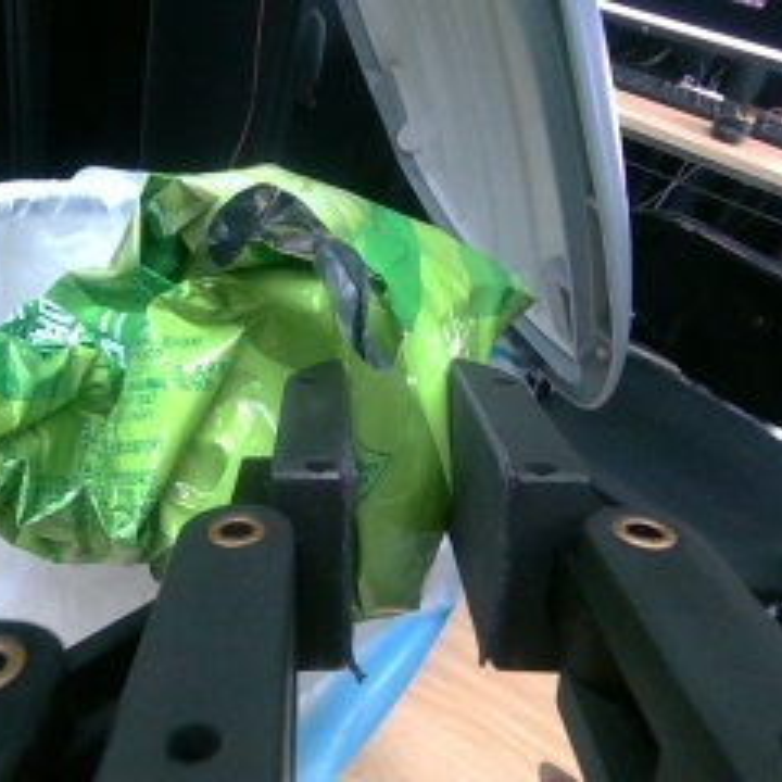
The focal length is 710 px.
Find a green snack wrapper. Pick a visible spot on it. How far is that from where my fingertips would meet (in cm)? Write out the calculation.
Where the fingertips would meet: at (384, 431), depth: about 11.2 cm
Green snack wrapper: at (66, 425), depth: about 10.5 cm
Ahead = object depth - fingertip depth = 10.5 - 11.2 = -0.7 cm
Right of the fingertips: about -4.8 cm
Down from the fingertips: about -0.1 cm
Distance = sqrt(ahead^2 + right^2 + down^2) = sqrt((-0.7)^2 + (-4.8)^2 + (-0.1)^2) = 4.9 cm
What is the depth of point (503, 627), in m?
0.079
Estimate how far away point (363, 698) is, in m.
0.234
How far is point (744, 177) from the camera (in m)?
1.156
